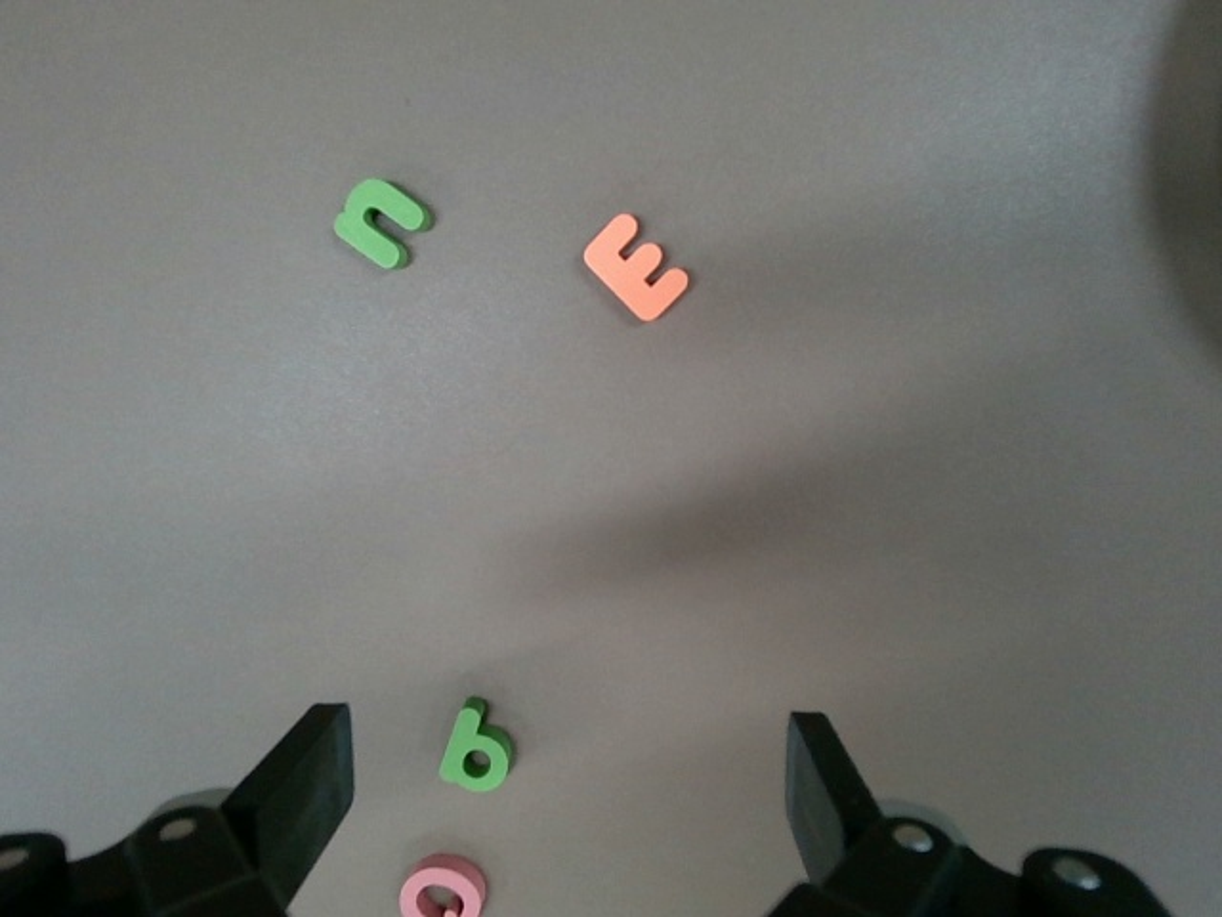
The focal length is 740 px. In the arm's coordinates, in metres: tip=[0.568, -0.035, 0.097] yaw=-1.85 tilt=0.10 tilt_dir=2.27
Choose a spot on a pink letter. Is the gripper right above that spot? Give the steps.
Pink letter: at (443, 891)
Spot straight below the gripper: (603, 591)
Error right in the image ≈ -0.068 m
Error up in the image ≈ -0.127 m
Image right, in the arm's axes = (cos(yaw), sin(yaw)) = (cos(-1.85), sin(-1.85)) = (-0.276, -0.961)
Image up, in the arm's axes = (-sin(yaw), cos(yaw)) = (0.961, -0.276)
Move = error right × image right + error up × image up = -0.068 × (-0.276, -0.961) + (-0.127) × (0.961, -0.276) = (-0.103, 0.100) m
New position = tip + move = (0.568, -0.035) + (-0.103, 0.100) = (0.465, 0.065) m
Distance to move = √((-0.103)² + 0.100²) = 0.144 m
Lined up (within 0.02 m)? 0.144 ≥ 0.02, so no
